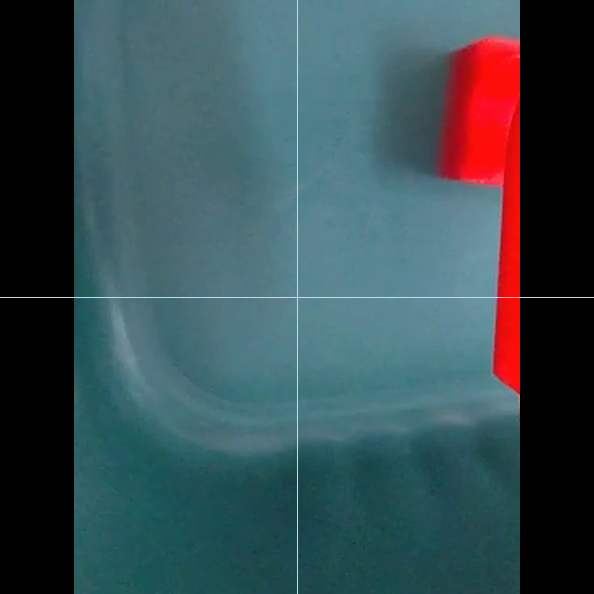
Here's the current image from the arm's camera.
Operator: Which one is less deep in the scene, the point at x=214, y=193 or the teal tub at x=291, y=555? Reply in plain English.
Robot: The teal tub at x=291, y=555 is nearer the lens.
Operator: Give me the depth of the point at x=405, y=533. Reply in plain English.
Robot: Approximately 131 mm.
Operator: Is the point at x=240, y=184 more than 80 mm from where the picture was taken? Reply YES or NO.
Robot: YES
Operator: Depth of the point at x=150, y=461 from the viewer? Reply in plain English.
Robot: Somewhere near 140 mm.
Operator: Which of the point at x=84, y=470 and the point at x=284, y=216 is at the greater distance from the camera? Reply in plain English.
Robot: The point at x=284, y=216 sits farther back.
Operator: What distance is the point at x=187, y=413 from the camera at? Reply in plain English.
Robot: It's roughly 155 mm from the lens.
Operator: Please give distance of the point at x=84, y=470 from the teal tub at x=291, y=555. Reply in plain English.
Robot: I'd say 42 mm.
